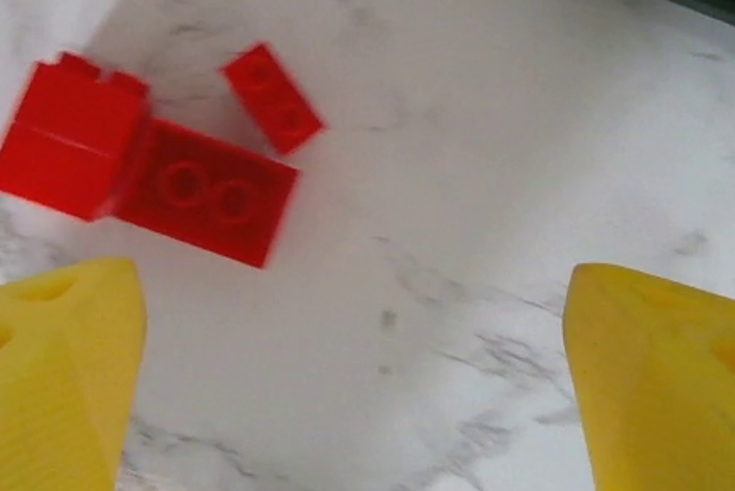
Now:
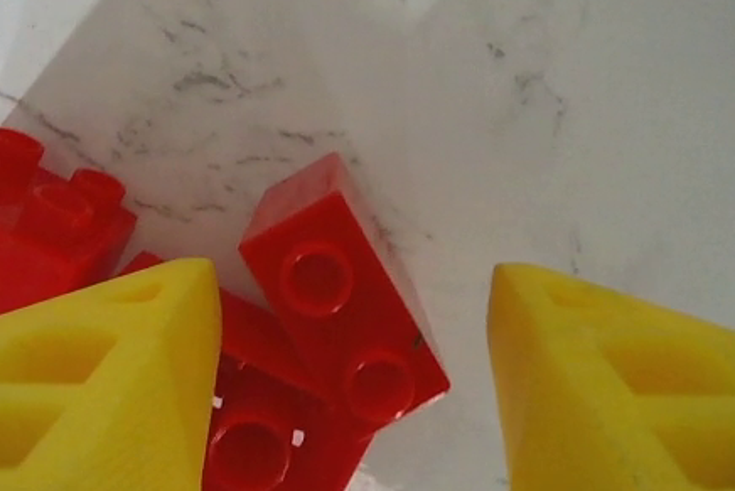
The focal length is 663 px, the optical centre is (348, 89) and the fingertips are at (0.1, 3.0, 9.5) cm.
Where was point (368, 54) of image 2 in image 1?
[274, 6]
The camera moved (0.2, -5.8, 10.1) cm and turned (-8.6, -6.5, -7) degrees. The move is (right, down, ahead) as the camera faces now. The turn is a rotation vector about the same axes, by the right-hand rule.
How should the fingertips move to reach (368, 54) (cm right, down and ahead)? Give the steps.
Match in image 1: (274, 6)
Lens distortion: small
Without the rotation = (274, 6) rotated by (8.6, 6.5, 7) degrees = (365, -101)
Shift in y = -101 - 54 = -155 px
Pixels from centre = -101 - 89 = -190 px
Depth = (focal length × move down - pixels from centre × move ahead) / shift = (663 × (-5.8) - (-190) × 10.1) / (-155) = (-3845.4 - (-1919)) / (-155) = -1926.4 / (-155) = 12.4 cm
Right of the camera = (x - centre x) × depth / focal length = (368 - 348) × 12.4 / 663 = 0.4 cm
Down from the camera = (y - centre y) × depth / focal length = (54 - 89) × 12.4 / 663 = -0.7 cm
From the fingertips = (right, down, depth) - fingertips = (0.4, -0.7, 12.4) - (0.1, 3.0, 9.5) = (0.3, -3.7, 2.9) cm
Would closing now pinch that exact spot? no
